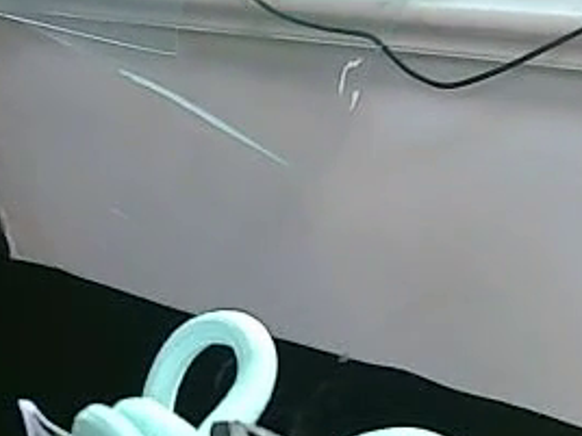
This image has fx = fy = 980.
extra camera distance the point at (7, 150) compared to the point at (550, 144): 0.269m
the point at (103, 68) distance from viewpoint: 0.662m
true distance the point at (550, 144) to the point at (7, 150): 0.449m
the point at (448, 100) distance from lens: 0.528m
